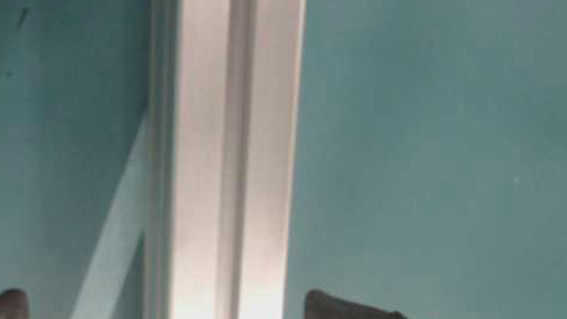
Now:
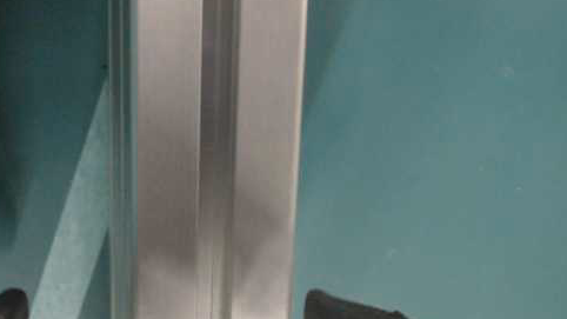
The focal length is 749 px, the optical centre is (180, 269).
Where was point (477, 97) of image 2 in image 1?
[437, 135]
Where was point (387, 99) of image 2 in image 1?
[367, 136]
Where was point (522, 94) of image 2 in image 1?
[474, 134]
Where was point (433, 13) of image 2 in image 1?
[404, 70]
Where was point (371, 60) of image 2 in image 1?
[354, 106]
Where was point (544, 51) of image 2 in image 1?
[491, 100]
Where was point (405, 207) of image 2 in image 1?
[380, 221]
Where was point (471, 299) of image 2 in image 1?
[432, 295]
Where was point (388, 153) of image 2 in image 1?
[367, 178]
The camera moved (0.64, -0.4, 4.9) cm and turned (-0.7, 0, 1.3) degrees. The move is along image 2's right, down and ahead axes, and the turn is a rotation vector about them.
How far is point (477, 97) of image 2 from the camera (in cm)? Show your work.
Same point in image 1: (437, 135)
Lens distortion: small
With the camera's turn undone = (437, 135) rotated by (0.7, 0, -1.3) degrees = (434, 120)
Shift in x = 434 − 477 = -43 px
Pixels from centre = 434 − 180 = 254 px
Depth = (focal length × move right − pixels from centre × move ahead) ÷ shift = (749 × 0.64 − 254 × 4.9) ÷ (-43) = (479.36 − 1244.6) ÷ (-43) = -765.24 ÷ (-43) = 17.8 cm
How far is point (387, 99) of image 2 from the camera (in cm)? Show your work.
Same point in image 1: (367, 136)
Lens distortion: small
With the camera's turn undone = (367, 136) rotated by (0.7, 0, -1.3) degrees = (364, 122)
Shift in x = 364 − 387 = -23 px
Pixels from centre = 364 − 180 = 184 px
Depth = (focal length × move right − pixels from centre × move ahead) ÷ shift = (749 × 0.64 − 184 × 4.9) ÷ (-23) = (479.36 − 901.6) ÷ (-23) = -422.24 ÷ (-23) = 18.4 cm
